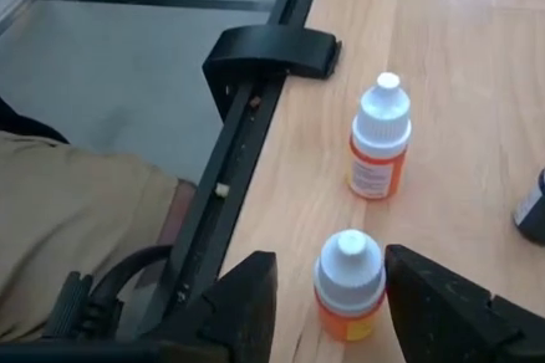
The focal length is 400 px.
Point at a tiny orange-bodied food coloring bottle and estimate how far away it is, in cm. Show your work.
Pixel: (381, 124)
Endpoints: (352, 129), (407, 141)
Span in the image = √((407 - 352)² + (141 - 129)²) = 56 px
Actual span ≈ 1.6 cm
Depth = focal length · actual span / span in the image = 400 · 1.6 / 56 = 11.4 cm
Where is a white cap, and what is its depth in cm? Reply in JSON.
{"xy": [347, 271], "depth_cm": 9.1}
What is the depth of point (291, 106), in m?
0.167
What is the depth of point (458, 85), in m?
0.168
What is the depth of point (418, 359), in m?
0.086
